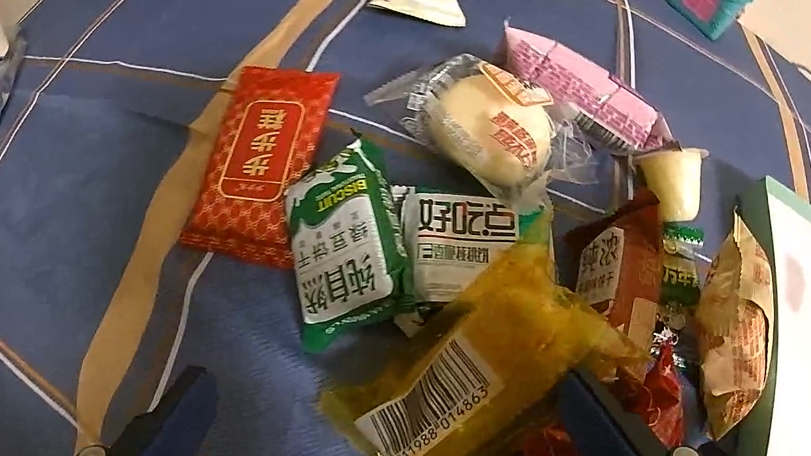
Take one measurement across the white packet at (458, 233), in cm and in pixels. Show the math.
Actual span ~ 4.1 cm
Endpoints: (458, 194), (458, 293)
Span in pixels = 293 - 194 = 99 px
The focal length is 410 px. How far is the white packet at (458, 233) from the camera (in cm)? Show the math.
Distance from the camera = focal length * actual span / span in pixels = 410 * 4.1 / 99 = 17.0 cm
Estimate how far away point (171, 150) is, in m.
0.20
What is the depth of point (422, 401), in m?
0.13
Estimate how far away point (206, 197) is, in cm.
17.7
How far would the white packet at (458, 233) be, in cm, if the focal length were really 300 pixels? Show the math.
Distance from the camera = focal length * actual span / span in pixels = 300 * 4.1 / 99 = 12.4 cm
